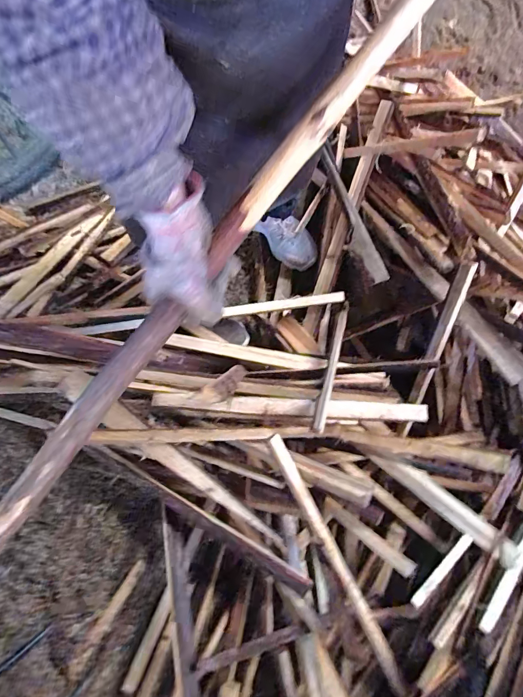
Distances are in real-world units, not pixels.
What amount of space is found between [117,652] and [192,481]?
352 mm

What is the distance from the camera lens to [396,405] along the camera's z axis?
71.0 cm

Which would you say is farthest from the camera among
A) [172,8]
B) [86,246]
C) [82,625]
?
[86,246]

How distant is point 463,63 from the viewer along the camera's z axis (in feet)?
3.916

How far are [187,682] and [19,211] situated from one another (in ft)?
3.333

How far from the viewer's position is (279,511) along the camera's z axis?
0.751m

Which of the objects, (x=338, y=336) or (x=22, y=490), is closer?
(x=22, y=490)

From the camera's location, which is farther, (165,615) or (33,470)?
(165,615)

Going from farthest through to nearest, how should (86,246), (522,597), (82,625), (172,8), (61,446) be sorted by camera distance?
(86,246)
(82,625)
(522,597)
(61,446)
(172,8)

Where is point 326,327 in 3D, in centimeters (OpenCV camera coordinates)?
(14.4, -4.6, 86.2)

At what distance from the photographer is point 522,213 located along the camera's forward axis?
823 mm

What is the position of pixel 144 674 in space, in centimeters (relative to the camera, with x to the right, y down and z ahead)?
(-20.3, 57.0, 70.1)

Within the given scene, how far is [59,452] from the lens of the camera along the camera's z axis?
15.96 inches

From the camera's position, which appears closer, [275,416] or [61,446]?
[61,446]

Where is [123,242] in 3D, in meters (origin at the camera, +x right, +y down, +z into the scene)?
(-0.309, -0.239, 0.876)

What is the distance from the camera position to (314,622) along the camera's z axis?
0.655 meters

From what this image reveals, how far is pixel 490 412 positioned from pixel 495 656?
1.328ft

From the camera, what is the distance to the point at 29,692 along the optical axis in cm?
69.4

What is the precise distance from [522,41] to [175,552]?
5.750ft

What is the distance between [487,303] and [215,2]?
0.699m

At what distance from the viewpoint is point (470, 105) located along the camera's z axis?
0.853 metres

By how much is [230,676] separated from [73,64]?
86.3 cm

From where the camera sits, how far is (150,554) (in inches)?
29.39
